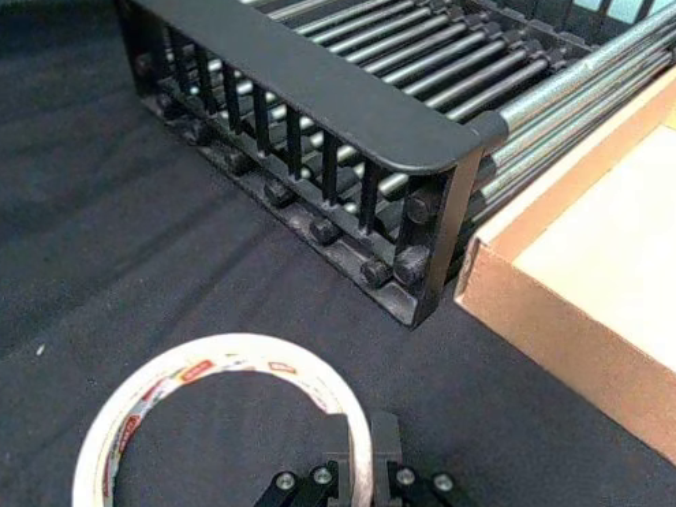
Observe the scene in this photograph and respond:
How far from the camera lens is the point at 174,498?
0.551 ft

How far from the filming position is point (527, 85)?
1.094ft

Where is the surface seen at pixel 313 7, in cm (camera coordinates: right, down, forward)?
(-1.6, -15.8, 34.8)

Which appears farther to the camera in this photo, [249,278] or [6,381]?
[249,278]

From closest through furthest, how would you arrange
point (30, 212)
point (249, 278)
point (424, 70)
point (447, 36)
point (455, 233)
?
1. point (455, 233)
2. point (249, 278)
3. point (30, 212)
4. point (424, 70)
5. point (447, 36)

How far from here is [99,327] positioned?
0.211m

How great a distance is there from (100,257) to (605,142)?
232mm

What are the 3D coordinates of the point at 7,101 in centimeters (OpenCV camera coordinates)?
(-19.4, -8.9, 31.6)

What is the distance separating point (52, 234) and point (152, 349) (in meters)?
0.084

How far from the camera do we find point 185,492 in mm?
169

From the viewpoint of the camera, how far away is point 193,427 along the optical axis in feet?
0.605

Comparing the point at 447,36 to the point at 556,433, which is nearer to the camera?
the point at 556,433

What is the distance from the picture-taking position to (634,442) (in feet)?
0.603

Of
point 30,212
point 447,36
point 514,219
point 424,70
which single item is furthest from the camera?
point 447,36

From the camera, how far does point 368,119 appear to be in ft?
0.520

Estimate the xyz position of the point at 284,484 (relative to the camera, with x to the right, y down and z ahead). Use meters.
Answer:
(-0.015, 0.065, 0.150)

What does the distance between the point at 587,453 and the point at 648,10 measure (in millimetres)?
259

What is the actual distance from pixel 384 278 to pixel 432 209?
58 mm

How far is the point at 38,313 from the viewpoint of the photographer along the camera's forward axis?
21.4cm

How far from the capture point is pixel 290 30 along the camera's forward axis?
0.640ft

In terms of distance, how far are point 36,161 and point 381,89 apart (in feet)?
0.665

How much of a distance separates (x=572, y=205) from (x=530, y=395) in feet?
0.368
